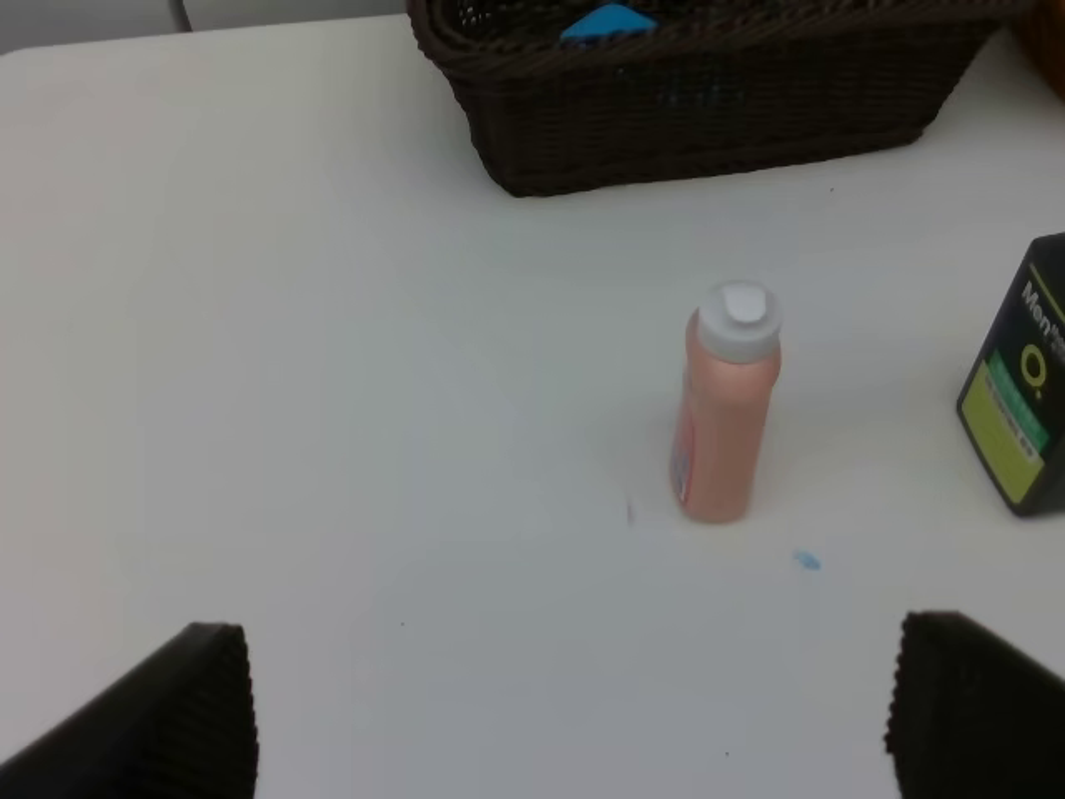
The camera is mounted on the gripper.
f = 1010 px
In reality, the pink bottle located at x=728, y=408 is three centimetres wide.
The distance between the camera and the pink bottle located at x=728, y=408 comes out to thirty-six centimetres.
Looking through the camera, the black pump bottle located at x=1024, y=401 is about thirty-nine centimetres away.
